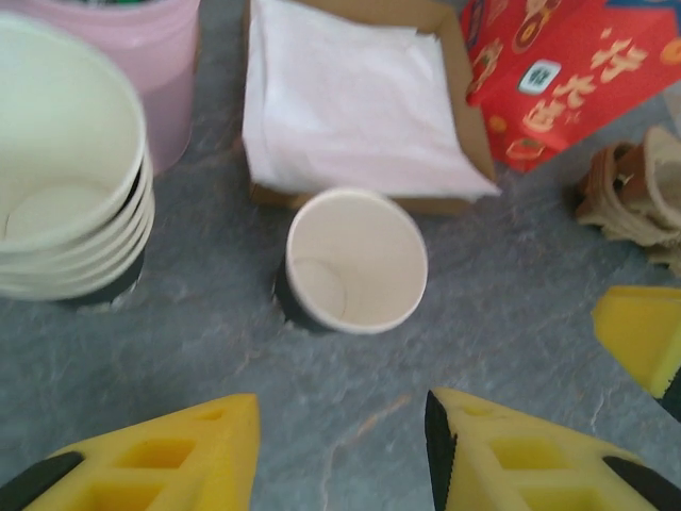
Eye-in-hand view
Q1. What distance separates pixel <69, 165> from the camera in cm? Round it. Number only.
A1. 22

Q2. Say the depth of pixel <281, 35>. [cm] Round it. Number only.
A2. 34

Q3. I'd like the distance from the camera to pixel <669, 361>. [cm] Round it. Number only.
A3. 13

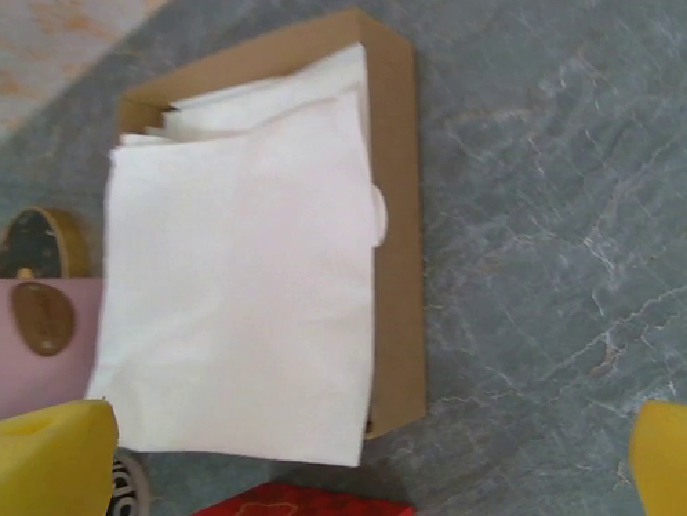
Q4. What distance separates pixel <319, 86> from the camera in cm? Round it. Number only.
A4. 32

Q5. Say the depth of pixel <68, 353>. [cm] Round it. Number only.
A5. 38

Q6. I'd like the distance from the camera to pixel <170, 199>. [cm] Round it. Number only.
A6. 37

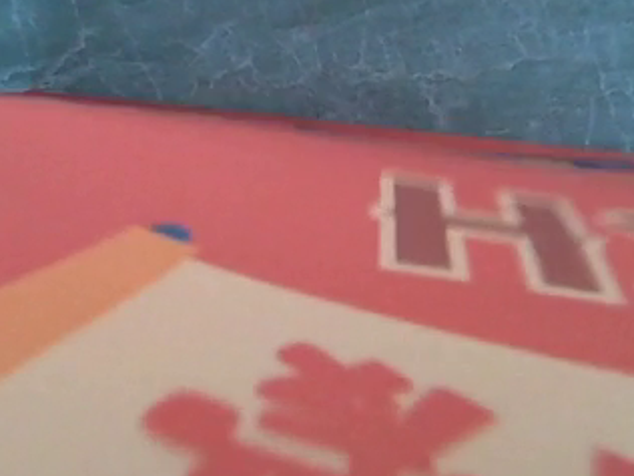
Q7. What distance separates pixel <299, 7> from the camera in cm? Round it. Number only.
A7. 25

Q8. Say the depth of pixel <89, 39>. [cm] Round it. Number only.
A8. 26

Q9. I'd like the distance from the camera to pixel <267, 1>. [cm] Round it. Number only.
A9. 25

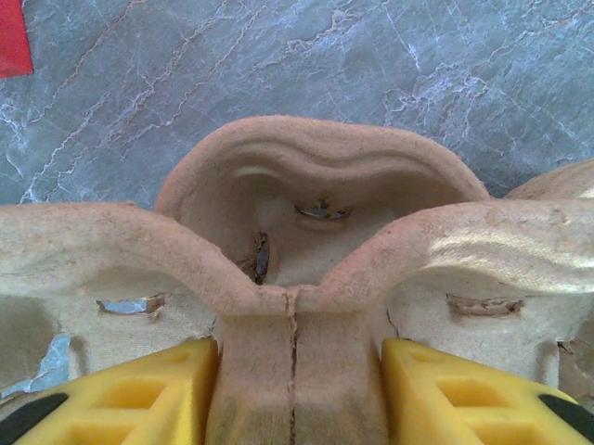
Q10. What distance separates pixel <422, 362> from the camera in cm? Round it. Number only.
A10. 8

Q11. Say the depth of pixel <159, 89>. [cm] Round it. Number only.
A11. 17

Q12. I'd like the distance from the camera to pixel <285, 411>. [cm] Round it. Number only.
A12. 7

